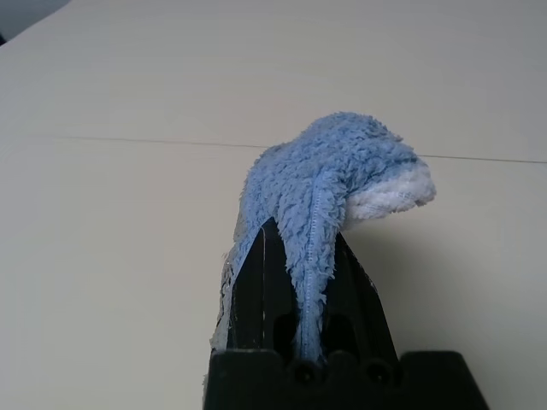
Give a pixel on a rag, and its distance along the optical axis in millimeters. (x=330, y=175), 97 mm
